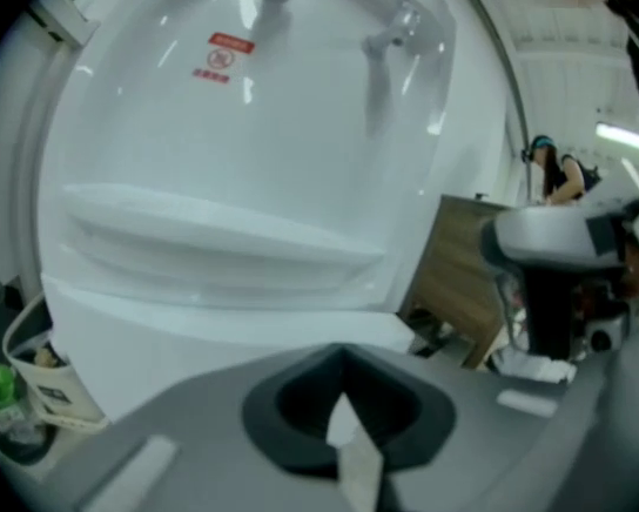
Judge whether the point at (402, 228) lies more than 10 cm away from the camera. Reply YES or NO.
YES
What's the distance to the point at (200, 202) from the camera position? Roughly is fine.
Maybe 10 cm.
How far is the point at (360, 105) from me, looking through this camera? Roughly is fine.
The point at (360, 105) sits about 13 cm away.
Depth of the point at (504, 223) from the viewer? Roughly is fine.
Around 6 cm.
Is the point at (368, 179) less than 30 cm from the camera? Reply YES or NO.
YES
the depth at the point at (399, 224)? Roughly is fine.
It's roughly 16 cm from the lens.
